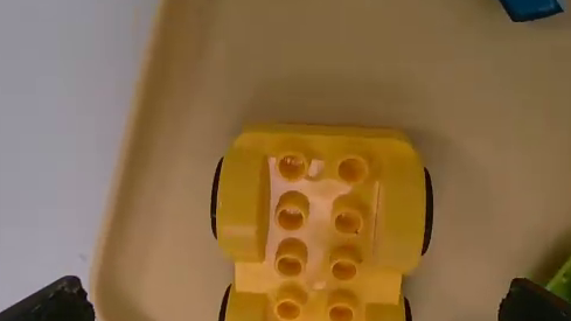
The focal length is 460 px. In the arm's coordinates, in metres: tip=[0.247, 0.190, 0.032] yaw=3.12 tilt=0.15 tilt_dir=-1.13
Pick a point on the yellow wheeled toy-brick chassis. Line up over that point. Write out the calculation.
Yellow wheeled toy-brick chassis: pixel (317, 258)
Going straight down, the gripper lands at: (302, 213)
Offset right in the picture ≈ 0.004 m
Offset up in the picture ≈ -0.017 m
Picture right, in the arm's axes = (cos(yaw), sin(yaw)) = (cos(3.12), sin(3.12)) = (-1.000, 0.022)
Picture up, in the arm's axes = (-sin(yaw), cos(yaw)) = (-0.022, -1.000)
Move = offset right × picture right + offset up × picture up = 0.004 × (-1.000, 0.022) + (-0.017) × (-0.022, -1.000) = (-0.004, 0.017) m
Goal = tip + move = (0.247, 0.190) + (-0.004, 0.017) = (0.243, 0.207) m
Distance to move = √((-0.004)² + 0.017²) = 0.017 m
Already lined up (within 0.02 m)? 0.017 < 0.02, so yes
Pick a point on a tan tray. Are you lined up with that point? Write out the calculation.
Tan tray: pixel (352, 51)
Going straight down, the gripper lands at: (302, 213)
Offset right in the picture ≈ 0.013 m
Offset up in the picture ≈ 0.043 m
Picture right, in the arm's axes = (cos(yaw), sin(yaw)) = (cos(3.12), sin(3.12)) = (-1.000, 0.022)
Picture up, in the arm's axes = (-sin(yaw), cos(yaw)) = (-0.022, -1.000)
Move = offset right × picture right + offset up × picture up = 0.013 × (-1.000, 0.022) + 0.043 × (-0.022, -1.000) = (-0.014, -0.043) m
Goal = tip + move = (0.247, 0.190) + (-0.014, -0.043) = (0.233, 0.147) m
Distance to move = √((-0.014)² + (-0.043)²) = 0.045 m
Lined up (within 0.02 m)? 0.045 ≥ 0.02, so no
